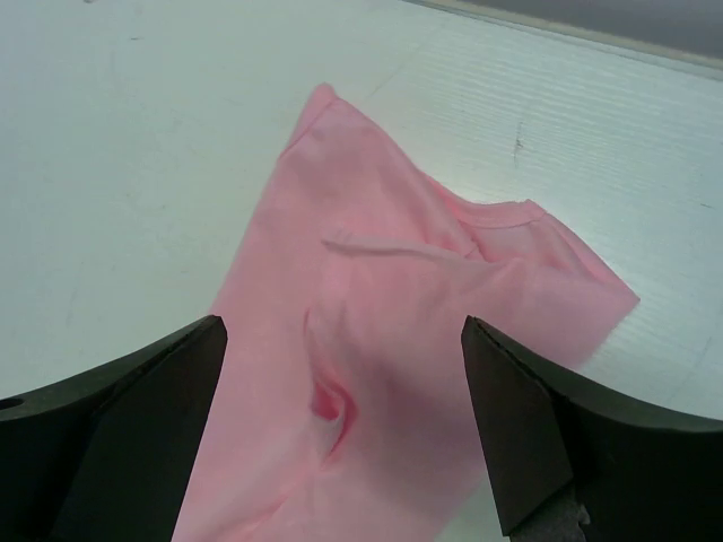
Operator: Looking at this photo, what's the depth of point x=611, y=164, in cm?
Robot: 24.3
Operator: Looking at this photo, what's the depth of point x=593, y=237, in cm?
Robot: 24.4
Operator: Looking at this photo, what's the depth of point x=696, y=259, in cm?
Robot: 22.9
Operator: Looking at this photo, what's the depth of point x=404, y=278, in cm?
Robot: 27.3
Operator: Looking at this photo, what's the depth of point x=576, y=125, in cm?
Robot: 25.0
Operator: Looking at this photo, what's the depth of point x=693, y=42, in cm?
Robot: 22.9
